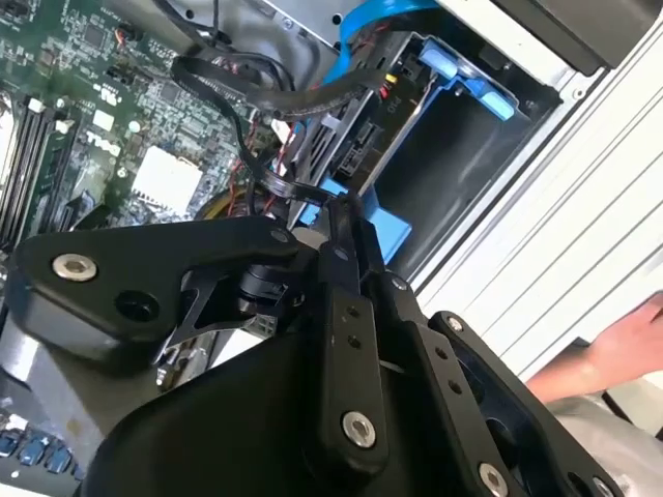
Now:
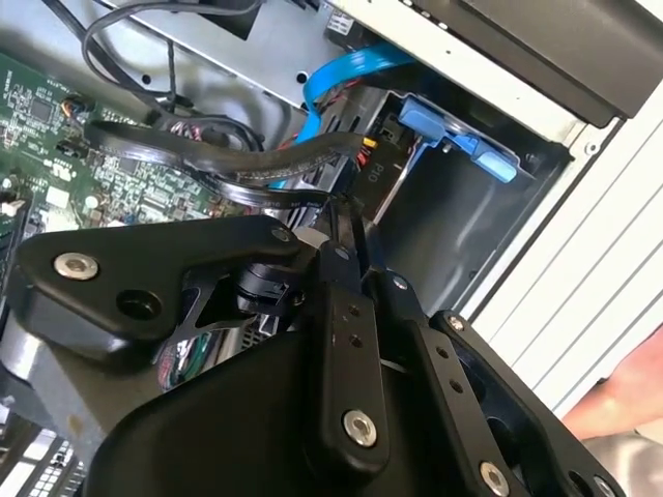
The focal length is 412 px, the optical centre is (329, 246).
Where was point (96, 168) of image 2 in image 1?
[140, 95]
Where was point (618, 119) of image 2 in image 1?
[603, 69]
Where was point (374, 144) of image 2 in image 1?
[395, 80]
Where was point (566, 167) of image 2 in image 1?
[555, 109]
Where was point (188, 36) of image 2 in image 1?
out of view
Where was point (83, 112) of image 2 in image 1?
[132, 41]
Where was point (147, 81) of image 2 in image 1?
[190, 16]
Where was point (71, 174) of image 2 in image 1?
[117, 99]
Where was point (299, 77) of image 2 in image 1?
[335, 18]
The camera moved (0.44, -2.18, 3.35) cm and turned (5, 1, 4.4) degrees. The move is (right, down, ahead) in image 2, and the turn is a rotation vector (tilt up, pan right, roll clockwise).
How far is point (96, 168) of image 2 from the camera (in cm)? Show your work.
Match in image 1: (140, 95)
Lens distortion: small
With the camera's turn undone = (140, 95) rotated by (-5, -1, -4.4) degrees = (127, 148)
Shift in x = 127 − 96 = 31 px
Pixels from centre = 127 − 329 = -202 px
Depth = (focal length × move right − pixels from centre × move ahead) / shift = (412 × 0.44 − (-202) × 3.35) / 31 = (181.28 − (-676.7)) / 31 = 857.98 / 31 = 27.7 cm
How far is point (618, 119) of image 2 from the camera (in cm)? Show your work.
Match in image 1: (603, 69)
Lens distortion: small
With the camera's turn undone = (603, 69) rotated by (-5, -1, -4.4) degrees = (571, 93)
Shift in x = 571 − 618 = -47 px
Pixels from centre = 571 − 329 = 242 px
Depth = (focal length × move right − pixels from centre × move ahead) / shift = (412 × 0.44 − 242 × 3.35) / (-47) = (181.28 − 810.7) / (-47) = -629.42 / (-47) = 13.4 cm
